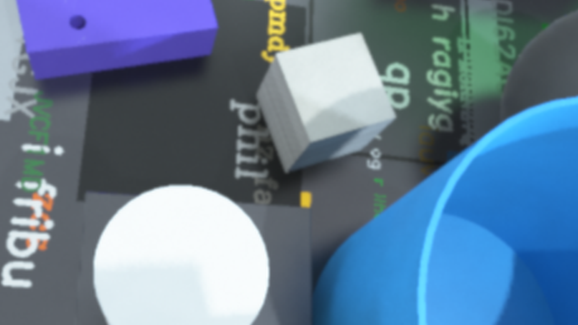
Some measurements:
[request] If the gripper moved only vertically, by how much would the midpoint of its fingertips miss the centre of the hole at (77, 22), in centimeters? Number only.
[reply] 11.5
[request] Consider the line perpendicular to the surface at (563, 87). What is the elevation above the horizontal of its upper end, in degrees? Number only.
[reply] 27
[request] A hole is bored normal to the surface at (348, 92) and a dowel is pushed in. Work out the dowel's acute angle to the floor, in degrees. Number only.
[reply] 90
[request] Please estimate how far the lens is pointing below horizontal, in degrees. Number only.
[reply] 66
